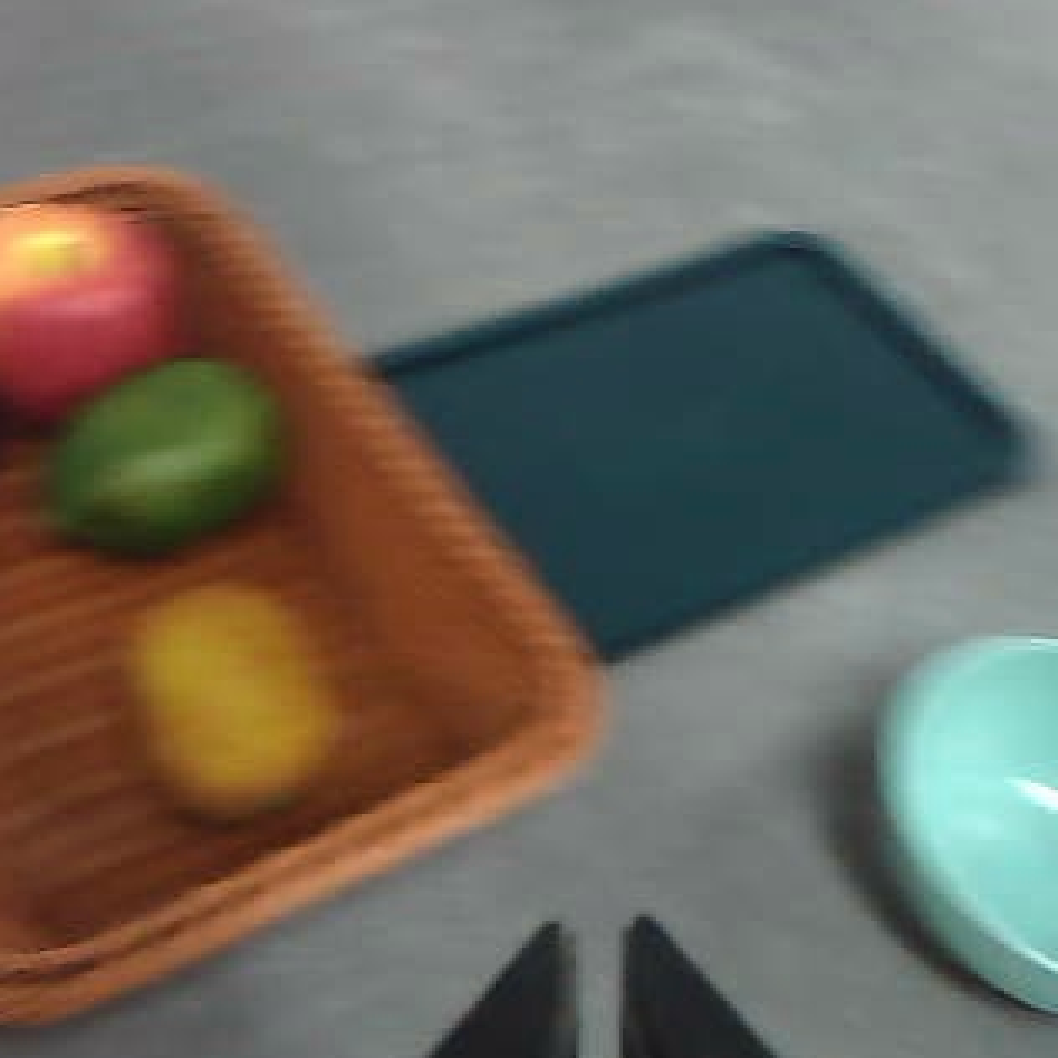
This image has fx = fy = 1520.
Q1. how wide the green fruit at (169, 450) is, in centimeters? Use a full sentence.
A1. The breadth of the green fruit at (169, 450) is about 5.3 centimeters.

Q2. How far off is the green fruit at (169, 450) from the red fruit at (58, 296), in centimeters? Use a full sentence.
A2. The segment joining the red fruit at (58, 296) and the green fruit at (169, 450) has a length of 6.3 centimeters.

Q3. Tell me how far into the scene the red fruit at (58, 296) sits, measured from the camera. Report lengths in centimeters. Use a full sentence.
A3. In this image, the depth of the red fruit at (58, 296) is roughly 48.4 centimeters.

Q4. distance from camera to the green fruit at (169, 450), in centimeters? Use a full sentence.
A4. The distance between the lens and the green fruit at (169, 450) is 47.4 centimeters.

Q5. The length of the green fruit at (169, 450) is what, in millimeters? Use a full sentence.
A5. Measured end to end, the green fruit at (169, 450) is approximately 78 millimeters.

